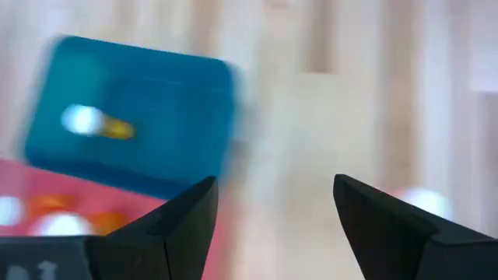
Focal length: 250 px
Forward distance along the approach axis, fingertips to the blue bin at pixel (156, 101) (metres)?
0.190 metres
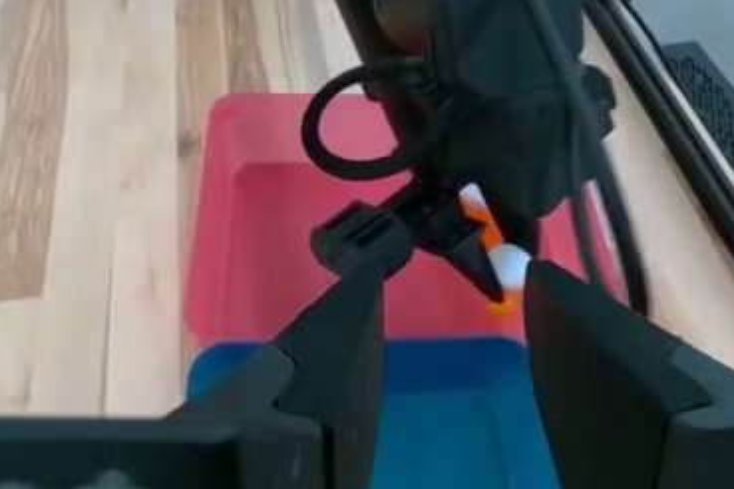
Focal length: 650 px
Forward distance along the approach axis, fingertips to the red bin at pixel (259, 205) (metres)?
0.365 metres
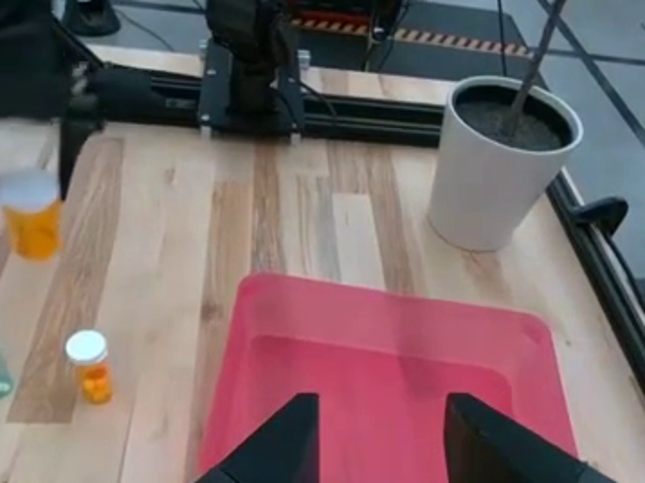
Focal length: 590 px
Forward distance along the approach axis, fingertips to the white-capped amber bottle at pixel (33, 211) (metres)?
0.352 metres
